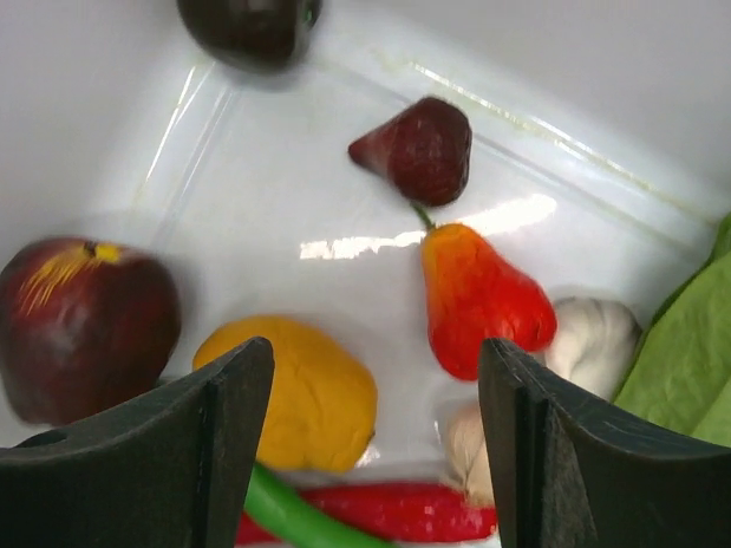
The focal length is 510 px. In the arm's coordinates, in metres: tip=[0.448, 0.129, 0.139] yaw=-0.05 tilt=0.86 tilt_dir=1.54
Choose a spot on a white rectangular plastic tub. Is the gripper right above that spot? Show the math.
White rectangular plastic tub: pixel (44, 118)
Spot straight below the gripper: (384, 318)
Error right in the image ~ -0.141 m
Error up in the image ~ 0.087 m
Image right, in the arm's axes = (cos(yaw), sin(yaw)) = (cos(-0.05), sin(-0.05)) = (0.999, -0.050)
Image up, in the arm's axes = (-sin(yaw), cos(yaw)) = (0.050, 0.999)
Move = error right * image right + error up * image up = -0.141 * (0.999, -0.050) + 0.087 * (0.050, 0.999) = (-0.137, 0.094) m
Target = tip + move = (0.448, 0.129) + (-0.137, 0.094) = (0.311, 0.223) m
Distance to move = sqrt((-0.137)**2 + 0.094**2) = 0.166 m
Lined up (within 0.02 m)? 0.166 >= 0.02, so no
